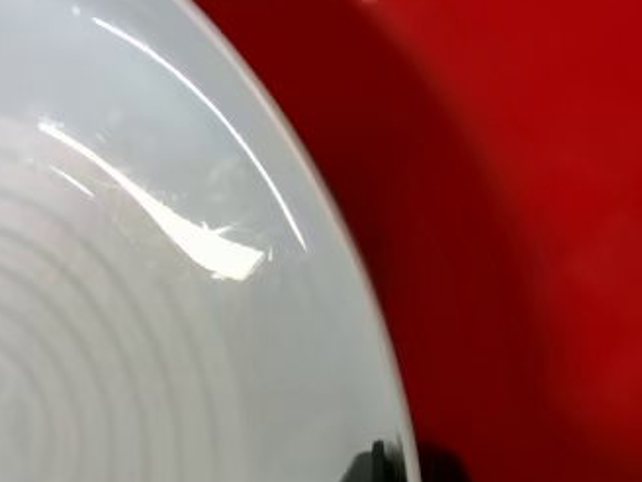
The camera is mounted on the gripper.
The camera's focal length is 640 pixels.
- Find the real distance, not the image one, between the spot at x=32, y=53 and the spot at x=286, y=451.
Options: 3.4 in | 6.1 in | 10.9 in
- 3.4 in
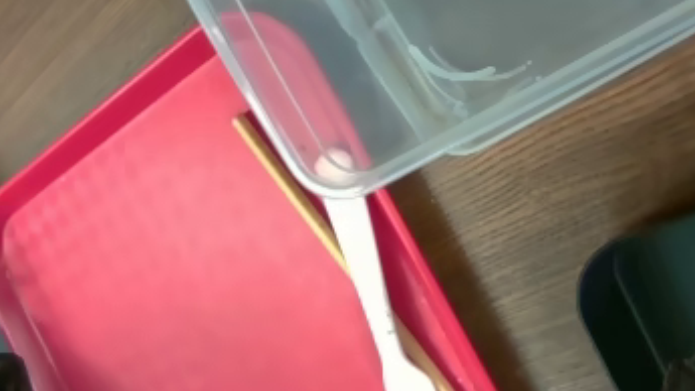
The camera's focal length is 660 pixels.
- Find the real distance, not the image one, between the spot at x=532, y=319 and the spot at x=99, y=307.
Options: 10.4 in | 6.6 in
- 10.4 in
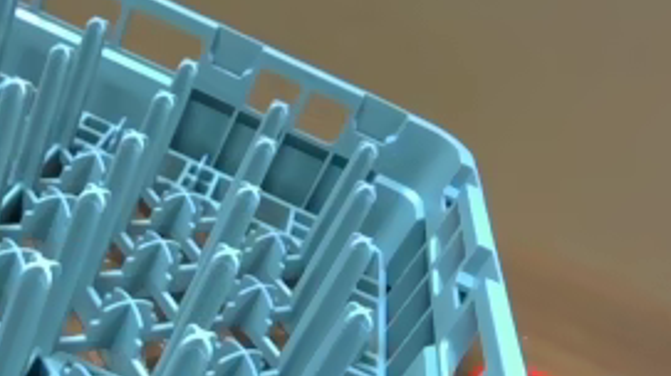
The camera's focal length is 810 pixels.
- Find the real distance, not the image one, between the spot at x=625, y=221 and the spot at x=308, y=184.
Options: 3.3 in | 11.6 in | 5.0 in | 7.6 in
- 11.6 in
